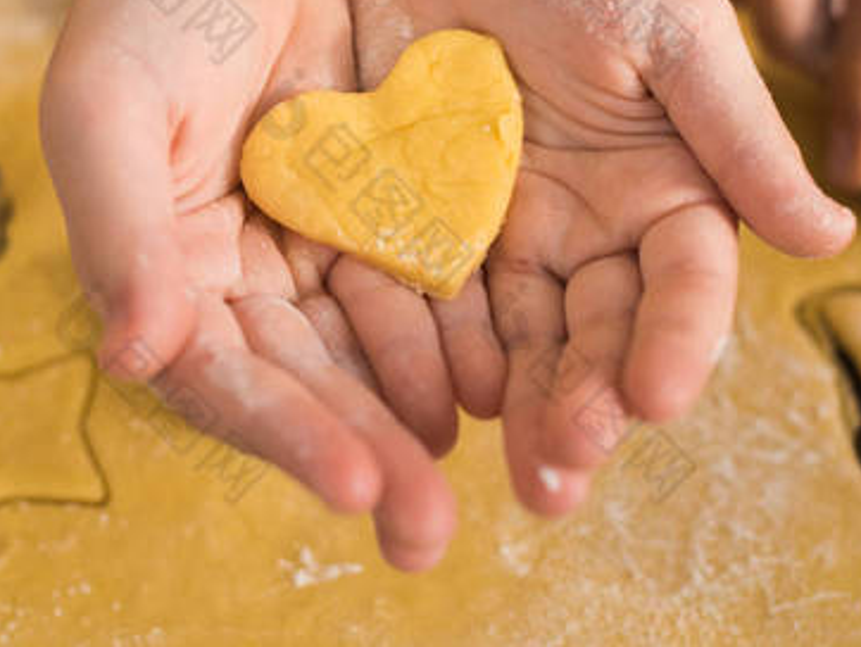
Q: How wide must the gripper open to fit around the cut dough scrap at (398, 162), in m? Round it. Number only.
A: 0.06
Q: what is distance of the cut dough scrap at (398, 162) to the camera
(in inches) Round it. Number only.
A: 15
